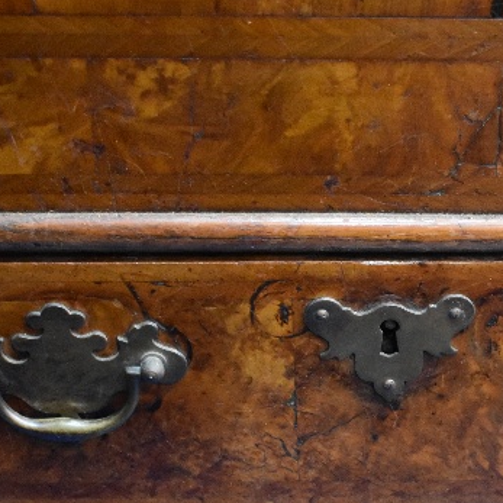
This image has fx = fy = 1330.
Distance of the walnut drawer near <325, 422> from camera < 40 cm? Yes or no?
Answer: no
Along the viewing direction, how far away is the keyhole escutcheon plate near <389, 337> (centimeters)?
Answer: Close to 46.0 cm.
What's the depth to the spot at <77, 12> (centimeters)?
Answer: About 41.0 cm.
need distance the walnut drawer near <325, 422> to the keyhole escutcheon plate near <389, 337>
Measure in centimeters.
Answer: About 4.0 cm apart.
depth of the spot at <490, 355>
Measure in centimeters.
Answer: It's about 46.4 cm away.
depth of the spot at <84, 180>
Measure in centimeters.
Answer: The depth is 43.5 cm.
